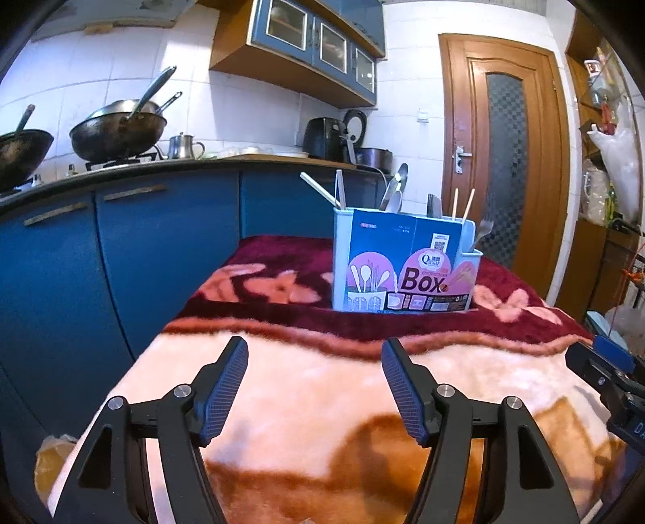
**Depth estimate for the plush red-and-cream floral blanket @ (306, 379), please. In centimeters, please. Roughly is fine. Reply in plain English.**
From the lens, the plush red-and-cream floral blanket @ (306, 379) is about 18 cm away.

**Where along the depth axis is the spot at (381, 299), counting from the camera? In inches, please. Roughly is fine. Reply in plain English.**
Looking through the camera, the spot at (381, 299) is about 11 in away.

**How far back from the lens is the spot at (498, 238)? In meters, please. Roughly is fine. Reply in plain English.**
Seen from the camera, the spot at (498, 238) lies at a depth of 1.22 m.

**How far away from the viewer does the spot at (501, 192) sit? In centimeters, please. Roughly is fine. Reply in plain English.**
In this image, the depth of the spot at (501, 192) is roughly 112 cm.

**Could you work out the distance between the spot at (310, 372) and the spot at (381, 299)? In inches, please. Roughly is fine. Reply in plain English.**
The straight-line distance between the spot at (310, 372) and the spot at (381, 299) is 5 in.

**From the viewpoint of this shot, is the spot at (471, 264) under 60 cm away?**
yep

